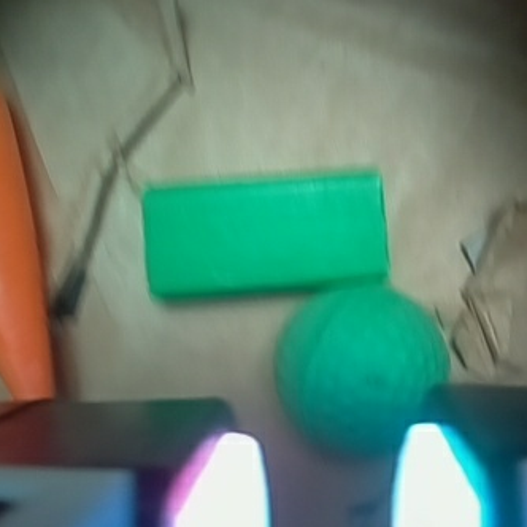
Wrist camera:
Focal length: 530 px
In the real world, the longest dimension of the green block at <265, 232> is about 6.1 cm.
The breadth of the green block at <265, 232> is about 3.0 cm.
